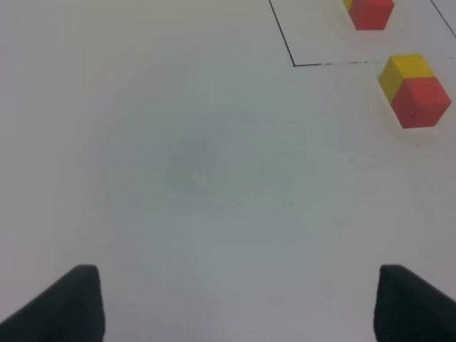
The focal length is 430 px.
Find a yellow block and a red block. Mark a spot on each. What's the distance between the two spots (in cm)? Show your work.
Yellow block: pixel (402, 67), depth ≈ 49.0 cm
Red block: pixel (422, 101), depth ≈ 46.1 cm
Difference across the image ≈ 4.4 cm
Depth difference = 49.0 - 46.1 = 2.9 cm
Distance = sqrt(difference across the image^2 + depth difference^2) = sqrt(4.4^2 + 2.9^2) = 5.3 cm
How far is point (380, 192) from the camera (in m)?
0.429
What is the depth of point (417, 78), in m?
0.479
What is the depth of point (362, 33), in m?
0.588
